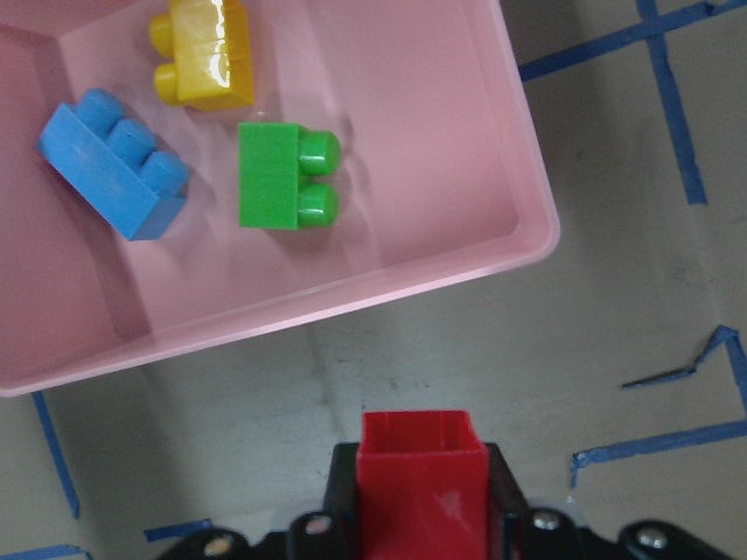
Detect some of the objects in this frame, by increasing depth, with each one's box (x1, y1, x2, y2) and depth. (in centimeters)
1. green toy block: [238, 123, 341, 230], 32.5 cm
2. yellow toy block: [149, 0, 254, 111], 32.9 cm
3. pink plastic bin: [0, 0, 559, 396], 33.8 cm
4. blue toy block: [36, 89, 189, 240], 34.7 cm

